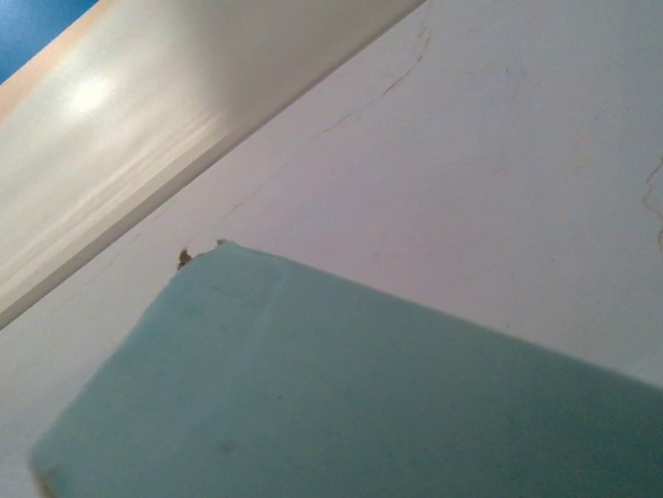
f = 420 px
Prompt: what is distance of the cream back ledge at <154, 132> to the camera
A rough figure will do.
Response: Close to 355 mm.

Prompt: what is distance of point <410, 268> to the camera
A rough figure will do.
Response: Close to 205 mm.

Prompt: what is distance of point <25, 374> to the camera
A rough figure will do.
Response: Close to 326 mm.

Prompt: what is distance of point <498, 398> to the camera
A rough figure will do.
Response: Close to 152 mm.

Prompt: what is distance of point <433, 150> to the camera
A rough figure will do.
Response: Close to 240 mm.

